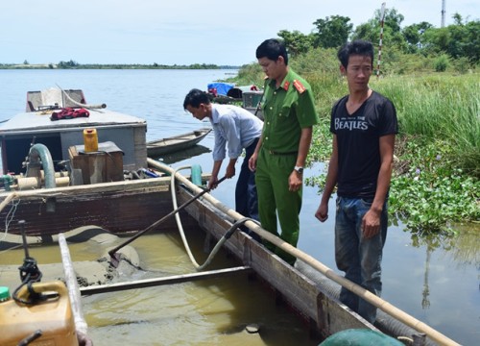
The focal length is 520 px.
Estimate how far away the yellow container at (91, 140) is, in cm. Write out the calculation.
Edge pixels: (89, 127), (91, 152)
Real size ≈ 30.5 cm
Apparent size = √((91 − 89)² + (152 − 127)²) = 25 px
Depth = focal length × real size / apparent size = 520 × 30.5 / 25 = 634.4 cm
